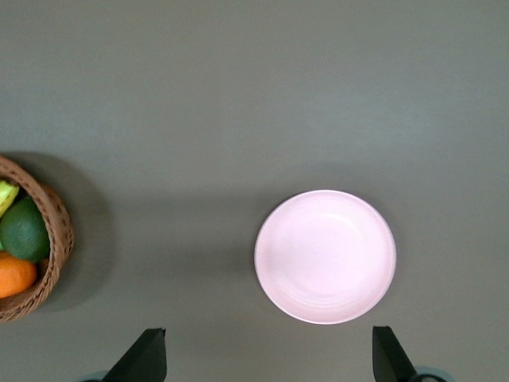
**If this photo were placed immediately to the left of another photo, would the banana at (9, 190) be closer to the join than to this photo's outer edge?
A: no
B: yes**
A

**The banana gets reached by a sideways scan starting at the image centre if the scan goes which way, left or right?
A: left
B: right**
A

**Compared with the right side of the image, does the left side show less or more of the green fruit at (24, 240)?
A: less
B: more**
B

